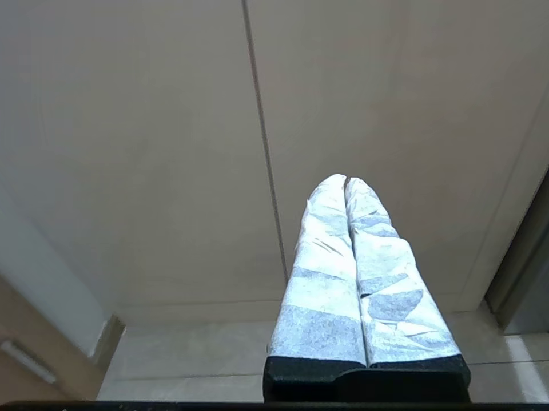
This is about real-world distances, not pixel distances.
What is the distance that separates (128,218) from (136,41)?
1.289 ft

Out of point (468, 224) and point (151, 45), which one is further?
point (468, 224)

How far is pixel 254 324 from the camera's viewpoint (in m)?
1.151

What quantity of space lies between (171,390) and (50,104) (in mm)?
774

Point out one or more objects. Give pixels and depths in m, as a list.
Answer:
- cabinet doors (174, 143): 0.697 m

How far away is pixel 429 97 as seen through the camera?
60.7 centimetres

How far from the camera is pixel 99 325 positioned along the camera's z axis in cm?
109.5

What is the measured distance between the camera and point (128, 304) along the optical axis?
3.601ft

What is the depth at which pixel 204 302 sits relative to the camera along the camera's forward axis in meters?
1.085

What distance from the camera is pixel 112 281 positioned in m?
1.010

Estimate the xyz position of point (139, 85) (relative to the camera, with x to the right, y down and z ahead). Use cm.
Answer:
(-21.1, -19.0, 62.1)

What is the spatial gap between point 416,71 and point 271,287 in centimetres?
66.5

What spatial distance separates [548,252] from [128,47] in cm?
89.1

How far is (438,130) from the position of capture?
651 millimetres

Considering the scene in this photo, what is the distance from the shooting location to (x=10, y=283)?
0.804 meters

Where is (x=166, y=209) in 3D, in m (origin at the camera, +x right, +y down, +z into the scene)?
(-0.223, 0.008, 0.820)

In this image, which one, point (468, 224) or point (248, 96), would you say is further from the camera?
point (468, 224)

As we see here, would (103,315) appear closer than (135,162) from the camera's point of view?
No
